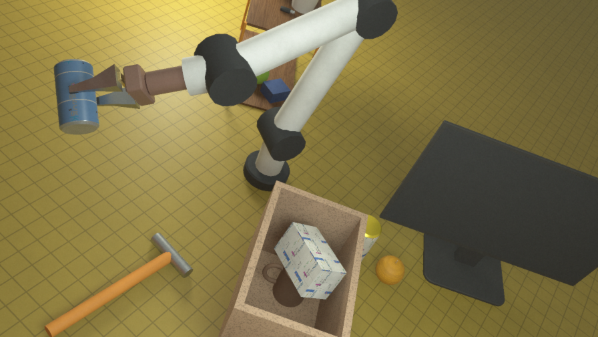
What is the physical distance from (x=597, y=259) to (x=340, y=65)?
76.6 cm

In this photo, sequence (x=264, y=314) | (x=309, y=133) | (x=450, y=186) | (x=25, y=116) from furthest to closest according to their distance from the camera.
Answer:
(x=309, y=133), (x=25, y=116), (x=450, y=186), (x=264, y=314)

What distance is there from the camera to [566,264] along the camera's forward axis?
4.304ft

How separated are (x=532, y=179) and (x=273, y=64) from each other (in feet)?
1.980

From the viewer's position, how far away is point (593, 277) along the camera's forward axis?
152.1 centimetres

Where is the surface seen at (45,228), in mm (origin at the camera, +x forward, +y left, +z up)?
(1116, 520, -123)

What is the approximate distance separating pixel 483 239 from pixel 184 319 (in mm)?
719

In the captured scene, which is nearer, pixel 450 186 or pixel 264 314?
pixel 264 314

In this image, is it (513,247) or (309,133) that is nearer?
(513,247)

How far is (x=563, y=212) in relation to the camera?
1.198 metres

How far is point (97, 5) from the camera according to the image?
165.4 cm

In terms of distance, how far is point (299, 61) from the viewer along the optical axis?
1780mm

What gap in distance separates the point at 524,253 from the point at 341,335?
62.4cm

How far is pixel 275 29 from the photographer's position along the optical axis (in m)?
0.995

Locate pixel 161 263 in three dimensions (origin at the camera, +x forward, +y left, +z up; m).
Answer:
(1.117, 0.283, -0.194)

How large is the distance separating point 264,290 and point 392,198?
361 mm

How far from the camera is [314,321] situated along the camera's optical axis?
3.802 ft

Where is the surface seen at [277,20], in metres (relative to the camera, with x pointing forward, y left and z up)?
(1.412, 0.055, 0.384)

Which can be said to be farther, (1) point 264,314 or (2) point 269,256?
(2) point 269,256

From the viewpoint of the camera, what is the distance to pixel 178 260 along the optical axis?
44.49 inches

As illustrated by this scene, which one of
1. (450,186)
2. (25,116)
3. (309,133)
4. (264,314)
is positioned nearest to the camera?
(264,314)

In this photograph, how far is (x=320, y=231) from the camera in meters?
1.155

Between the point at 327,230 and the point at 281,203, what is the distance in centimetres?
11.5
